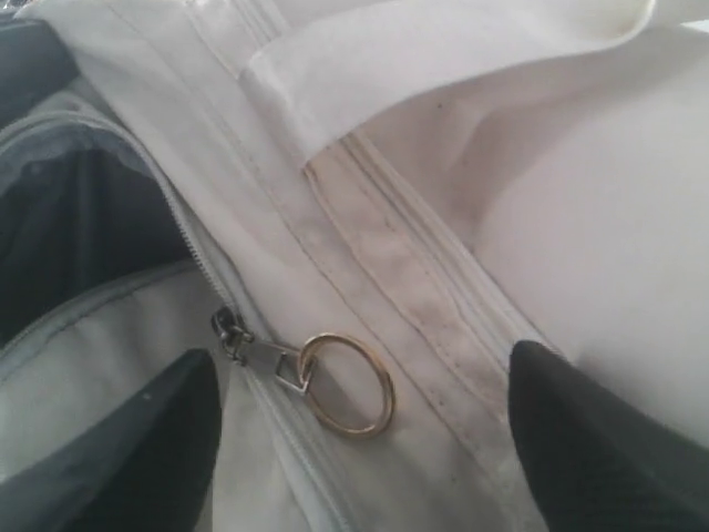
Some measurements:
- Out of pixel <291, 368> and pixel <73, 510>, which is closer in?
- pixel <73, 510>
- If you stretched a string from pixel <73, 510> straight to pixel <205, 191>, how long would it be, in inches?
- roughly 4.0 in
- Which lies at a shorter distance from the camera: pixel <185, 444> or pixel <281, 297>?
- pixel <185, 444>
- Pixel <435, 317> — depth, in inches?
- roughly 5.4 in
